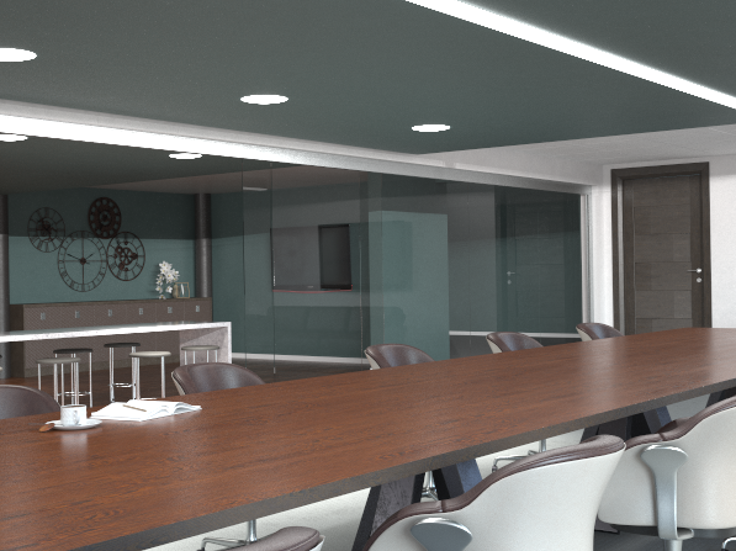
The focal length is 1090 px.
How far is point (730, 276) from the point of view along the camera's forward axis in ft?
35.0

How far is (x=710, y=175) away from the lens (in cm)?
1079

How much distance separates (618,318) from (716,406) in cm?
865

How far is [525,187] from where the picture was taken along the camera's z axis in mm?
10275

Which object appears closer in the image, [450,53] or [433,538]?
[433,538]

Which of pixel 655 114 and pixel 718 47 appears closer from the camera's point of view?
pixel 718 47

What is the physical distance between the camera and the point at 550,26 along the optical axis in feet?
13.7

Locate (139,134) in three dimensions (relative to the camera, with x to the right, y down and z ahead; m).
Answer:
(-1.36, -0.84, 6.50)

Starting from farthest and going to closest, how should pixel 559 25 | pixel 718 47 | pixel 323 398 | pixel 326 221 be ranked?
1. pixel 326 221
2. pixel 718 47
3. pixel 559 25
4. pixel 323 398

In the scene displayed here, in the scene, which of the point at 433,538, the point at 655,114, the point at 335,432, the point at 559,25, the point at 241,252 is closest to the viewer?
the point at 433,538

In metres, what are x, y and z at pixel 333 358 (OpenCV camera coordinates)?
(-0.25, 0.60, 7.97)

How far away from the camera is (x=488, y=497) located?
6.75 feet

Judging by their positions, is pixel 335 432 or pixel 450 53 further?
pixel 450 53

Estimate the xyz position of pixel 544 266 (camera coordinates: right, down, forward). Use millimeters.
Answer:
(1706, -83, 10590)

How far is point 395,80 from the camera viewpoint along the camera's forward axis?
5.31m

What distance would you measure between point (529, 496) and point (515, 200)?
8260 millimetres

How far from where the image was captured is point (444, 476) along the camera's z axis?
3.44 m

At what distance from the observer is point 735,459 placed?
2.93 m

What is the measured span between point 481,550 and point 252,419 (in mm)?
1027

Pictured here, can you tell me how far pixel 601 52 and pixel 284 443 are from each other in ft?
9.15

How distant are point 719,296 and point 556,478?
30.3 feet

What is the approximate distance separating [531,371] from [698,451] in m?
1.36

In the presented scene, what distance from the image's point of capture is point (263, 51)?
4.55 metres
